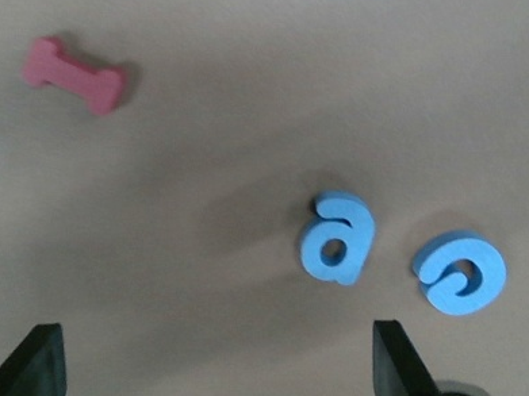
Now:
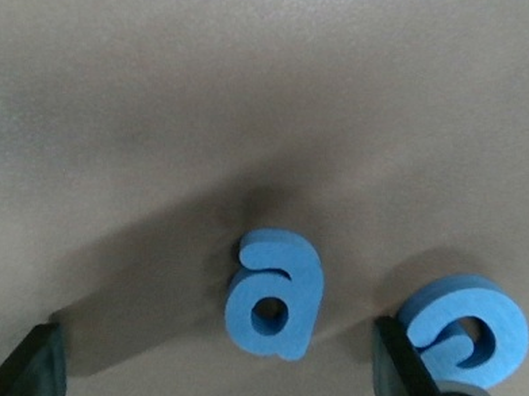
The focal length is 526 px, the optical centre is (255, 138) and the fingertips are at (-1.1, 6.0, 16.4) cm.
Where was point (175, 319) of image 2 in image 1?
[264, 252]
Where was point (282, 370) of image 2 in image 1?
[339, 292]
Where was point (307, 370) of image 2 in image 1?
[354, 294]
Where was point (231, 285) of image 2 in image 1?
[307, 229]
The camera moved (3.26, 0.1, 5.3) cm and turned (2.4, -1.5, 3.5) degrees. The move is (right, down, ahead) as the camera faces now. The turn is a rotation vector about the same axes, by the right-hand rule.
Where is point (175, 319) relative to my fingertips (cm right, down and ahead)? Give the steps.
Match in image 1: (264, 252)
Lens distortion: small
Without the rotation = (264, 252) rotated by (-2.4, 1.5, -3.5) degrees = (286, 274)
Disparity in x = 286 − 175 = 111 px
Pixels from centre = 286 − 255 = 31 px
Depth = (focal length × move right − pixels from centre × move ahead) ÷ disparity = (526 × 3.26 − 31 × 5.3) ÷ 111 = (1714.76 − 164.3) ÷ 111 = 1550.46 ÷ 111 = 14.0 cm
Right of the camera = (x − centre x) × depth ÷ focal length = (175 − 255) × 14.0 ÷ 526 = -2.1 cm
Down from the camera = (y − centre y) × depth ÷ focal length = (319 − 138) × 14.0 ÷ 526 = 4.8 cm
Offset = (right, down, depth) − fingertips = (-2.1, 4.8, 14.0) − (-1.1, 6.0, 16.4) = (-1.0, -1.2, -2.4) cm
Is that point where the fingertips would close? maybe
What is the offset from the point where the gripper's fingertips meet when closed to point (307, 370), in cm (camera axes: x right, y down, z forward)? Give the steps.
Match in image 1: (354, 294)
Lens distortion: small
Without the rotation = (354, 294) rotated by (-2.4, 1.5, -3.5) degrees = (380, 312)
Disparity in x = 380 − 307 = 73 px
Pixels from centre = 380 − 255 = 125 px
Depth = (focal length × move right − pixels from centre × move ahead) ÷ disparity = (526 × 3.26 − 125 × 5.3) ÷ 73 = (1714.76 − 662.5) ÷ 73 = 1052.26 ÷ 73 = 14.4 cm
Right of the camera = (x − centre x) × depth ÷ focal length = (307 − 255) × 14.4 ÷ 526 = 1.4 cm
Down from the camera = (y − centre y) × depth ÷ focal length = (370 − 138) × 14.4 ÷ 526 = 6.4 cm
Offset = (right, down, depth) − fingertips = (1.4, 6.4, 14.4) − (-1.1, 6.0, 16.4) = (2.5, 0.4, -2.0) cm
Is that point where the fingertips would close? maybe
